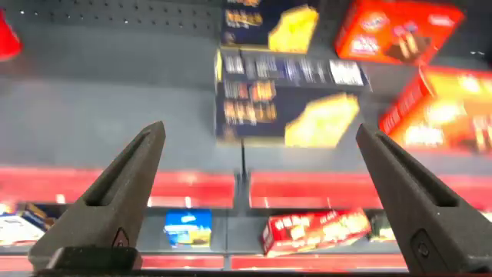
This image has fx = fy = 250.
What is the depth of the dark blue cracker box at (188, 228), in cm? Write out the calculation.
Actual size ≈ 9.9 cm
Endpoints: (164, 228), (211, 228)
Apparent size = 211 − 164 = 47 px
Distance = focal length × actual size ÷ apparent size = 250 × 9.9 ÷ 47 = 52.7 cm
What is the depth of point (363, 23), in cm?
40.6
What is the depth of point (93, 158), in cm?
28.8
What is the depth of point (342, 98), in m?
0.265
